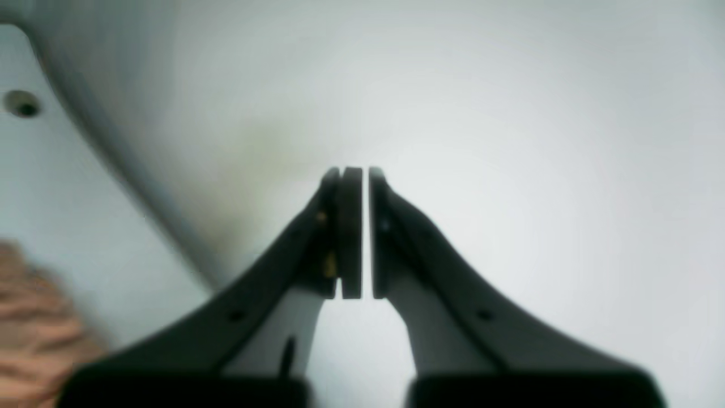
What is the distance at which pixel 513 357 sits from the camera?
49 millimetres

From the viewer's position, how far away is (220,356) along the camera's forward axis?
48 mm

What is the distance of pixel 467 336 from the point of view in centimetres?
5.5

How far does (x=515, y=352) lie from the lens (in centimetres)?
5.0
